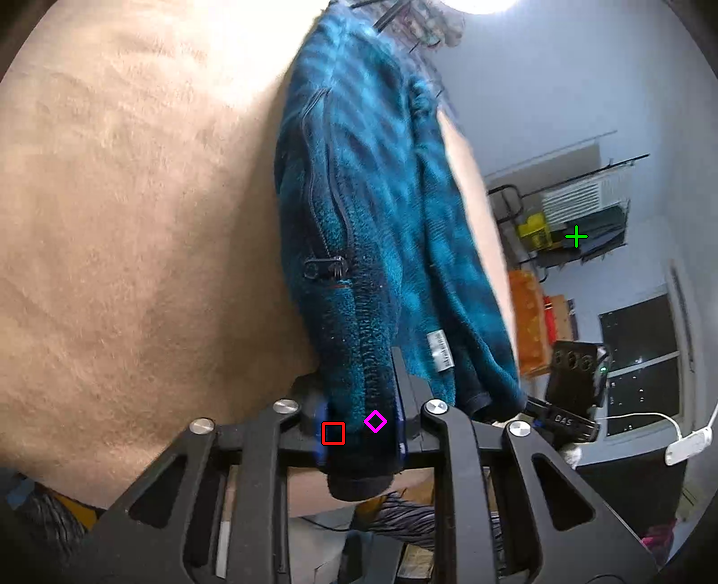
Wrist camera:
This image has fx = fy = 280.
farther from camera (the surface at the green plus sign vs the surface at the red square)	the surface at the green plus sign
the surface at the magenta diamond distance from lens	80 mm
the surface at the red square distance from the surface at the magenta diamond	14 mm
